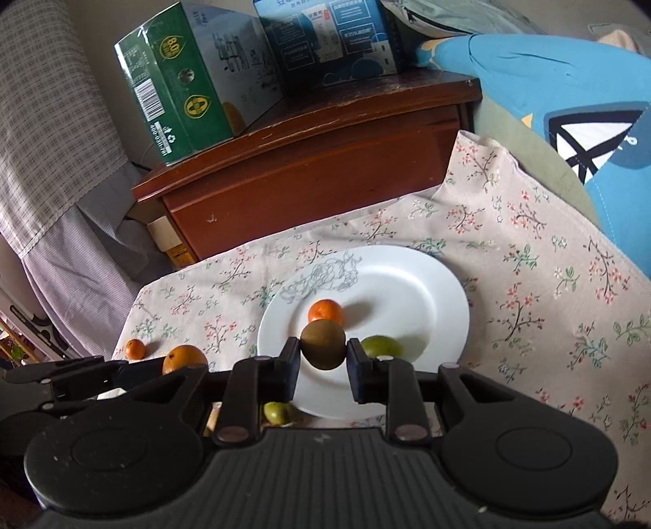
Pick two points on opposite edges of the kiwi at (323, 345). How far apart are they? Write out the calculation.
True span ≈ 2.4 cm
Endpoints: (322, 319), (324, 370)
Apparent span = √((324 - 322)² + (370 - 319)²) = 51 px
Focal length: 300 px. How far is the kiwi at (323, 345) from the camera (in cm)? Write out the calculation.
Depth = focal length · true span / apparent span = 300 · 2.4 / 51 = 14.1 cm
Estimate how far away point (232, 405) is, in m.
0.07
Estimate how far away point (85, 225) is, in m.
0.47
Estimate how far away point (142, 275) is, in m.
0.59
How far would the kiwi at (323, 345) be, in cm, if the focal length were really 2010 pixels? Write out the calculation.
Depth = focal length · true span / apparent span = 2010 · 2.4 / 51 = 94.6 cm
